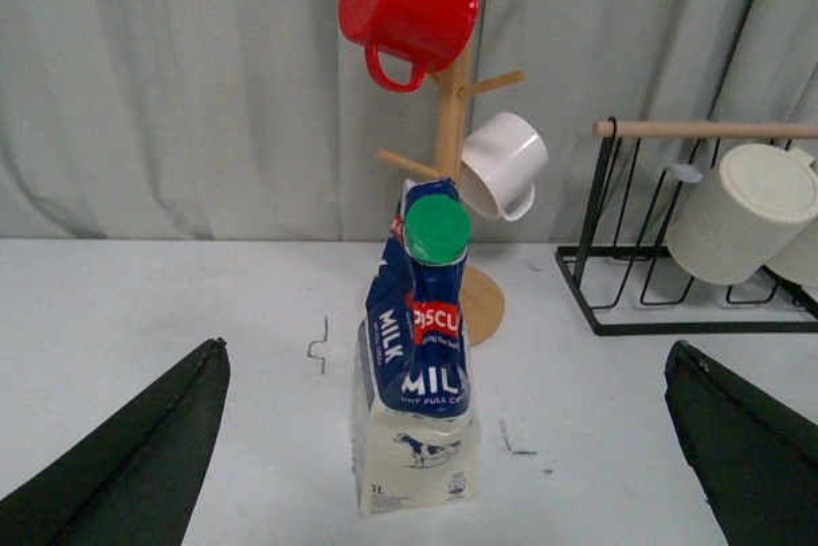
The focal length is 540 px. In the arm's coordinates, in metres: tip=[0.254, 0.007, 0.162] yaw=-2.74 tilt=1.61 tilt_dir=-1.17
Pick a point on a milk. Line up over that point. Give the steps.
Milk: pixel (414, 371)
Where the gripper would land: below the picture
Offset right in the picture ≈ 0.008 m
Offset up in the picture ≈ 0.117 m
Picture right, in the arm's axes = (cos(yaw), sin(yaw)) = (cos(-2.74), sin(-2.74)) = (-0.920, -0.391)
Picture up, in the arm's axes = (-sin(yaw), cos(yaw)) = (0.391, -0.920)
Move = offset right · picture right + offset up · picture up = 0.008 · (-0.920, -0.391) + 0.117 · (0.391, -0.920) = (0.038, -0.111) m
Target = tip + move = (0.254, 0.007) + (0.038, -0.111) = (0.292, -0.104) m
Distance to move = √(0.038² + (-0.111)²) = 0.117 m
Lined up before moving (within 0.02 m)? 0.117 ≥ 0.02, so no
